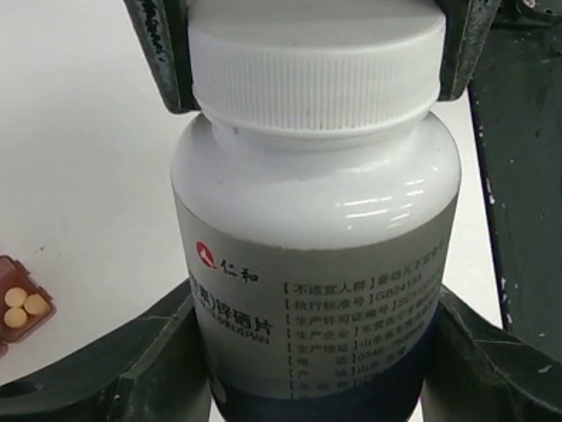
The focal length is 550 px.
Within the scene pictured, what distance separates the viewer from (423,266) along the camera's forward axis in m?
0.088

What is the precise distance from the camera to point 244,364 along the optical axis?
0.097 m

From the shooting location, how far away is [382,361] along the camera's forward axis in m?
0.096

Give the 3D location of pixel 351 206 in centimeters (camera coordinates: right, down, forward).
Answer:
(1.0, -0.1, 7.7)

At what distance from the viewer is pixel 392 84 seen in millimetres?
71

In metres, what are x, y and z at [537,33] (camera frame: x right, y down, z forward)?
(0.190, -0.132, 0.399)

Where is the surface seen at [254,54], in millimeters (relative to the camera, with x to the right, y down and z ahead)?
(-3, -19, 69)

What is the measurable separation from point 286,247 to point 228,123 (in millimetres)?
19

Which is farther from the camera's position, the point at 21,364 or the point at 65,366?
the point at 21,364

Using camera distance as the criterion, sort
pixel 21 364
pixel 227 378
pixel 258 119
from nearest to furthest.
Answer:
pixel 258 119 < pixel 227 378 < pixel 21 364

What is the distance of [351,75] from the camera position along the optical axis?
2.70 inches

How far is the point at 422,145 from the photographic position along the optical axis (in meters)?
0.084

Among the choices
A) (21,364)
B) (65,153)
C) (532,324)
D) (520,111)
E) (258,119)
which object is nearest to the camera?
(258,119)

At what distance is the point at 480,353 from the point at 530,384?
1.4cm

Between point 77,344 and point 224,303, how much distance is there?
0.232 meters

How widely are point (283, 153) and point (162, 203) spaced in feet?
0.837

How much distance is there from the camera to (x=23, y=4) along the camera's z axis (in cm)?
33.9

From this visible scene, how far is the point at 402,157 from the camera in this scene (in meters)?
0.080

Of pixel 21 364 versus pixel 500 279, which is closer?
pixel 21 364

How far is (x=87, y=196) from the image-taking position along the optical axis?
0.316m

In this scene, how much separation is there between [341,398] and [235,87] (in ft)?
0.191

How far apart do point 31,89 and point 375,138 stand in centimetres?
30.1

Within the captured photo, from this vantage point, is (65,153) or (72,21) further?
(72,21)
